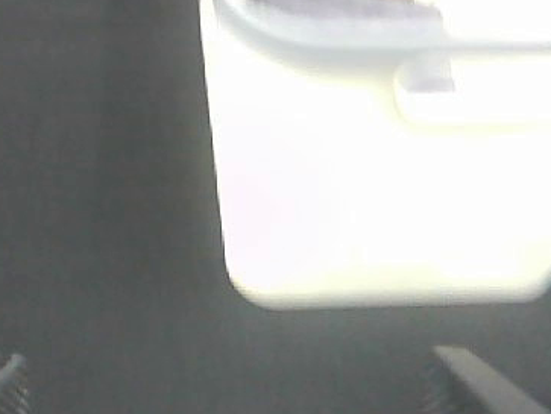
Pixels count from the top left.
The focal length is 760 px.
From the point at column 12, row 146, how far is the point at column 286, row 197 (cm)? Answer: Around 25.7 cm, point to point.
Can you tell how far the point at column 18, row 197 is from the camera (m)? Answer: 0.517 m.
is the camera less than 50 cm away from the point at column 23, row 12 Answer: no
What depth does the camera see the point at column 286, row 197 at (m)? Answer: It's about 0.395 m away.
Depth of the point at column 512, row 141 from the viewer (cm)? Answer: About 37.3 cm from the camera.
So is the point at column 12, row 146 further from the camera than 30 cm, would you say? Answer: yes
